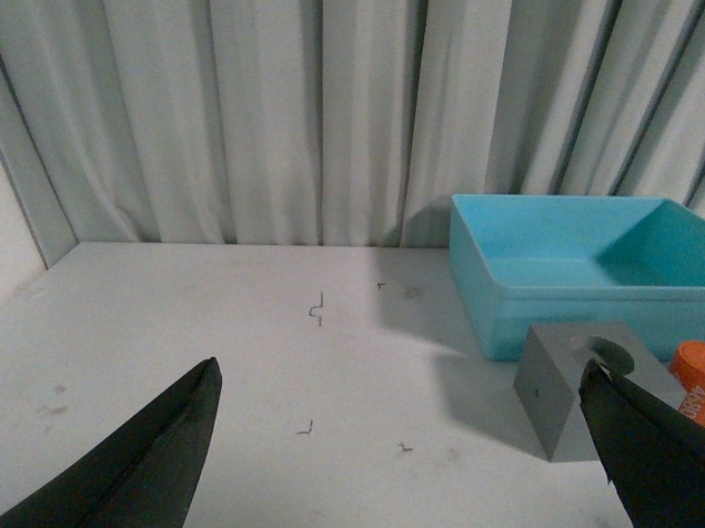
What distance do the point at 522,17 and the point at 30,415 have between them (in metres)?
0.680

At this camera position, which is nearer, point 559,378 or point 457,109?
point 559,378

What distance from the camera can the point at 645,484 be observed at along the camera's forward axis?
80 mm

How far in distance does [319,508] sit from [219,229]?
45.8cm

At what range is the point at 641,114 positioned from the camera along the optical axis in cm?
57.4

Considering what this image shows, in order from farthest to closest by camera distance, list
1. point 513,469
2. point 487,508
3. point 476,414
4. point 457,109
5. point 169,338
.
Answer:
point 457,109 > point 169,338 > point 476,414 > point 513,469 > point 487,508

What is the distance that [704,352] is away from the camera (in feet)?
1.214

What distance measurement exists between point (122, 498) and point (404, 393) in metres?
0.398

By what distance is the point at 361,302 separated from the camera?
570 millimetres

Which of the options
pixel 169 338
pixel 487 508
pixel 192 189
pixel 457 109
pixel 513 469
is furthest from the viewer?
pixel 192 189

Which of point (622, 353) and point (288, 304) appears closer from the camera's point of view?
point (622, 353)

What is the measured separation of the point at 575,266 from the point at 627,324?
21.6cm

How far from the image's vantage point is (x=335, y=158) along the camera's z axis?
0.601m

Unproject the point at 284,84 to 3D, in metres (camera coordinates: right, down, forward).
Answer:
(-0.085, -0.225, 0.557)

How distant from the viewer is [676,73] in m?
0.556

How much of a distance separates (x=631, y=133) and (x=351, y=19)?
394 mm

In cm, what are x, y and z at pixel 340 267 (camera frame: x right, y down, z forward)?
(-1.8, 0.6, 64.0)

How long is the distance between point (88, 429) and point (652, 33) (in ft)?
2.415

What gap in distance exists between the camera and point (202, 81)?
0.560 m

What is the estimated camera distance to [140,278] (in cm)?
60.7

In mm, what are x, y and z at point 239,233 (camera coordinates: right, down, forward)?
(-173, -46, 677)

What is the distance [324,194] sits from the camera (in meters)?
0.638

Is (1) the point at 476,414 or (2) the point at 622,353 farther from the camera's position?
(1) the point at 476,414
